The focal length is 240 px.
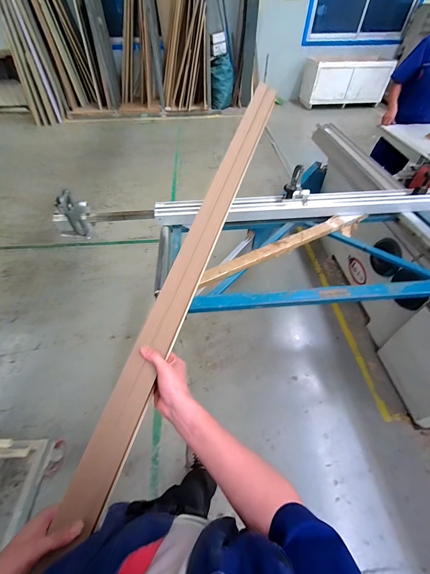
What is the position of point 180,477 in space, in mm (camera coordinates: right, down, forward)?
(-173, 943, 1202)

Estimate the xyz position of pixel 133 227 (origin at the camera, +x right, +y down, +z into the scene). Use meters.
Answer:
(-0.832, -0.612, 2.475)

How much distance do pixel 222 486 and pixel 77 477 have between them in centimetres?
23.0

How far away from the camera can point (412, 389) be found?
4.205 ft

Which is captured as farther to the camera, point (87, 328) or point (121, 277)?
point (121, 277)

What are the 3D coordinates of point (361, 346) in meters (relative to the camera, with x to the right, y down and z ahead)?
(1.023, 0.414, 1.691)

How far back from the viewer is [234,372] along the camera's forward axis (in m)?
1.57

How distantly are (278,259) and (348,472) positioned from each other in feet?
4.55

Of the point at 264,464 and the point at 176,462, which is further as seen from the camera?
the point at 176,462

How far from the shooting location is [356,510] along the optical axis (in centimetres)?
111.3

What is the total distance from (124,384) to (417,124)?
2.79 m

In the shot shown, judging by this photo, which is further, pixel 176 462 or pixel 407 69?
pixel 407 69

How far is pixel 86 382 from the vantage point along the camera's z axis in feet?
5.46

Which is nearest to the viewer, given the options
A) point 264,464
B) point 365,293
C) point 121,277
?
point 264,464

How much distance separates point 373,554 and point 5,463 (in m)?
1.83

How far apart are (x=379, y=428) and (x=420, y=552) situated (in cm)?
46.1

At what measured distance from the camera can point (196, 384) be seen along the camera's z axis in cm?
153.0

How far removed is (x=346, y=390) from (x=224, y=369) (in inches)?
28.93

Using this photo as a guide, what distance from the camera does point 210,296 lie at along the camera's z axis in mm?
905

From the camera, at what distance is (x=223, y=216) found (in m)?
0.59

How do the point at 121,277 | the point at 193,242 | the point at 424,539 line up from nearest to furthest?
1. the point at 193,242
2. the point at 424,539
3. the point at 121,277

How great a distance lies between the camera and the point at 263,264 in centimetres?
193.7

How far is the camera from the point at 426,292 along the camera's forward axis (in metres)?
0.93
